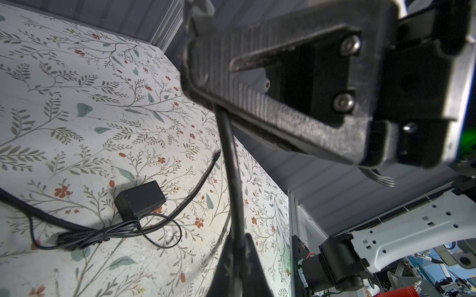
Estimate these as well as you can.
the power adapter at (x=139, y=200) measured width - 3.6 cm
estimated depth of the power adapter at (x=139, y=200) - 21.4 cm
